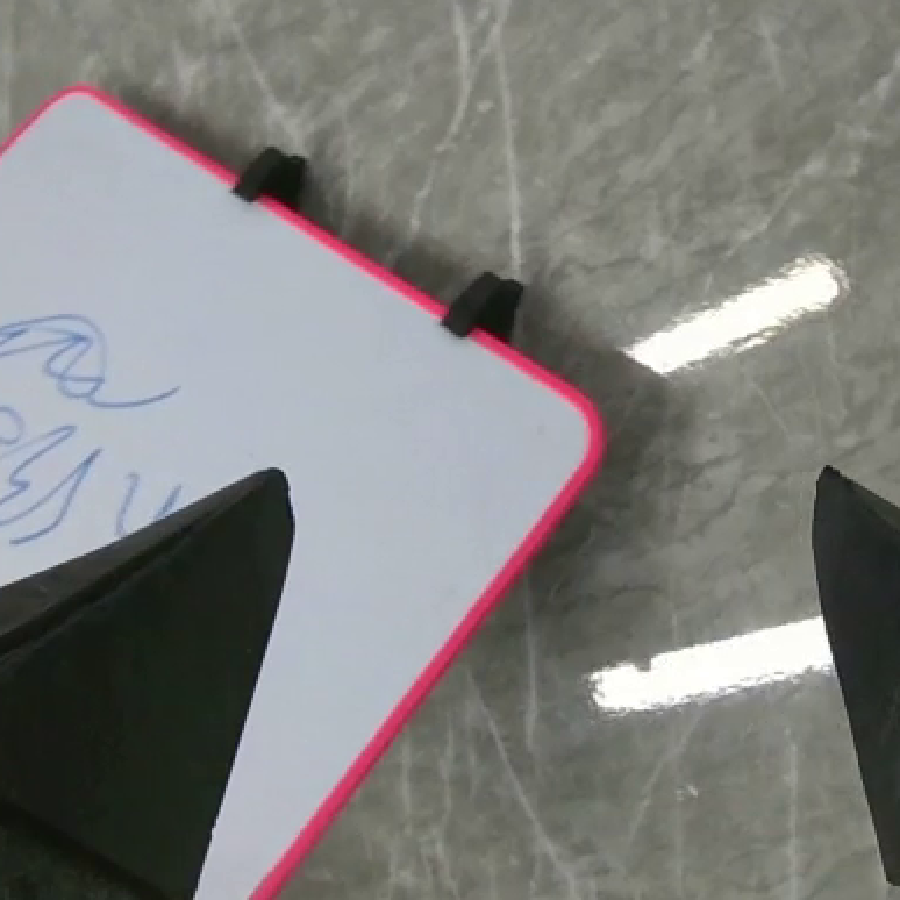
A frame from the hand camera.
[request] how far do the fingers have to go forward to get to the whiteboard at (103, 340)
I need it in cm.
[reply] 21.3 centimetres
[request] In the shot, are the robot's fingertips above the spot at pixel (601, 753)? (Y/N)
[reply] Y
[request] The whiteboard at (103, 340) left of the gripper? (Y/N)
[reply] Y
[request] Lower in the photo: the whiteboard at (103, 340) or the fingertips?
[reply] the fingertips
